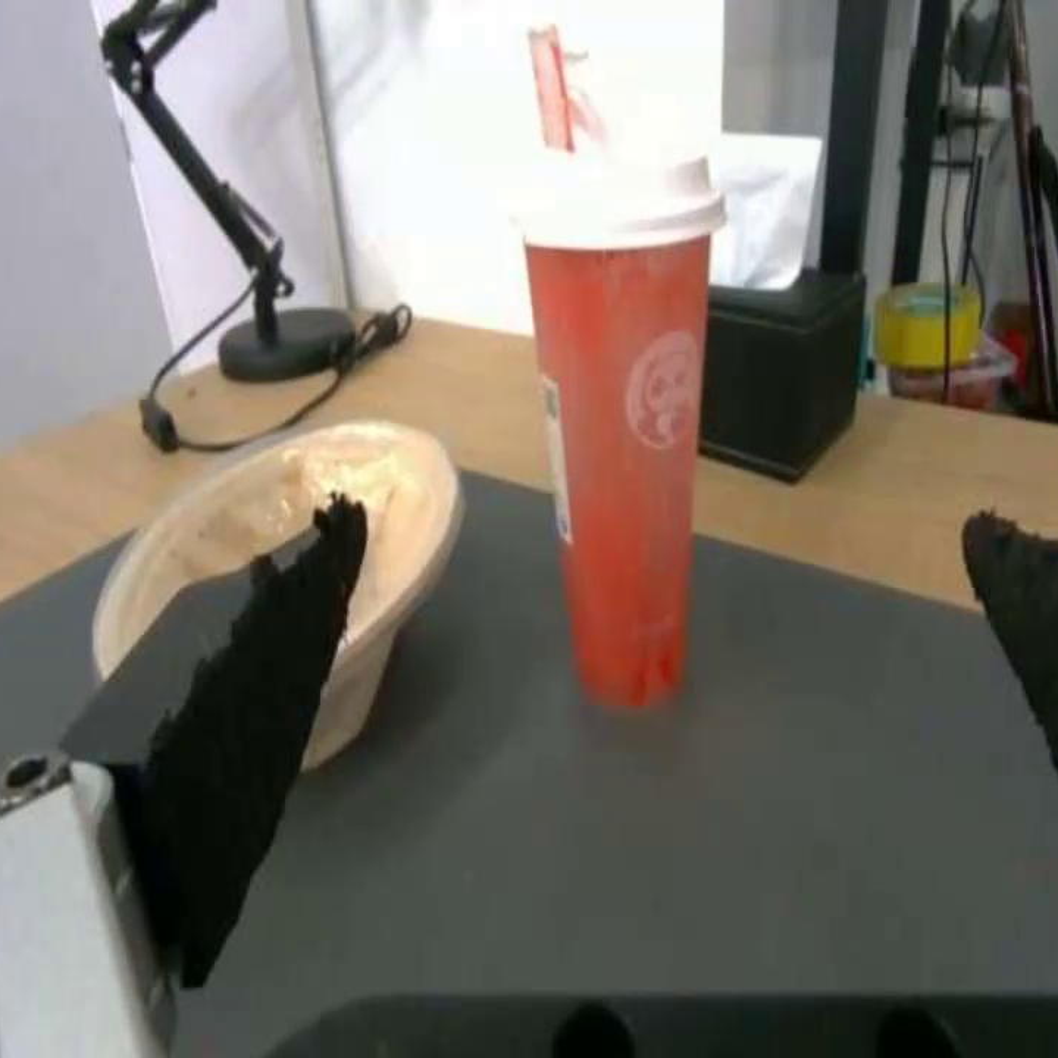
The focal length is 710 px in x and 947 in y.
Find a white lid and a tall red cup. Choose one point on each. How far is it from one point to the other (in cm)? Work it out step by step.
White lid: at (581, 200), depth ≈ 26.0 cm
Tall red cup: at (619, 274), depth ≈ 26.4 cm
Gap across the image ≈ 2.4 cm
Depth gap = 26.4 - 26.0 = 0.4 cm
Total distance = √(gap across the image² + depth gap²) = √(2.4² + 0.4²) = 2.4 cm
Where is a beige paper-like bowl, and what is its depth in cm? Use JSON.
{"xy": [256, 497], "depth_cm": 39.7}
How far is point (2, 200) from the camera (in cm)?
94.2
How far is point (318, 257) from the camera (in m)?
0.946
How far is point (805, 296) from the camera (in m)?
0.532
